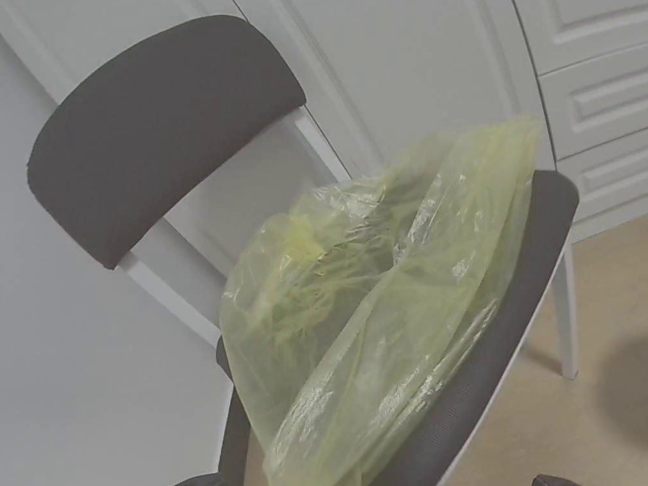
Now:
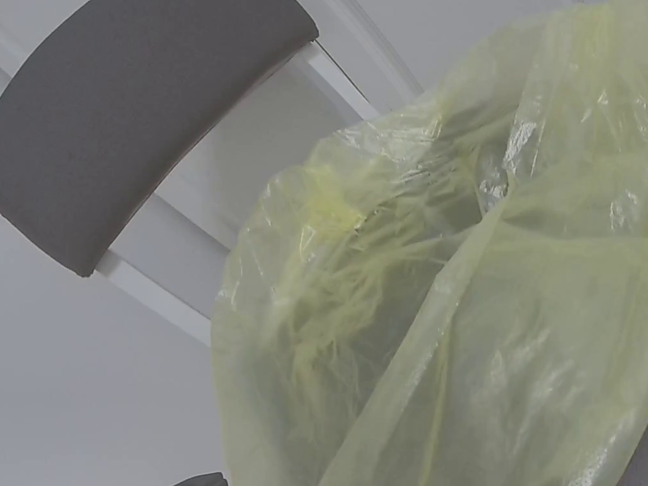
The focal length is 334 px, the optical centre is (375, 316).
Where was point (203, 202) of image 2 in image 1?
[188, 215]
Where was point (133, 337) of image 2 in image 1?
[109, 325]
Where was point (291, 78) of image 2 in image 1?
[280, 132]
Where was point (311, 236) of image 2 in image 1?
[288, 262]
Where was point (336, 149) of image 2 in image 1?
[311, 203]
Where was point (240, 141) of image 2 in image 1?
[229, 170]
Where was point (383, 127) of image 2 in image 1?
[345, 191]
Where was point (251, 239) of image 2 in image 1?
[249, 260]
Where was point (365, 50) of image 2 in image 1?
[339, 114]
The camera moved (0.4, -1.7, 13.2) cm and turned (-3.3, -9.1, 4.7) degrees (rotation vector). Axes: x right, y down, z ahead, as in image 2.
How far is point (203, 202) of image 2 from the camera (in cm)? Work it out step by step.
In image 1: (188, 215)
Lens distortion: too large to triangulate
Depth ≈ 56.4 cm
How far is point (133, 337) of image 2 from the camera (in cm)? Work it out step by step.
In image 1: (109, 325)
Lens distortion: too large to triangulate
Depth ≈ 61.8 cm
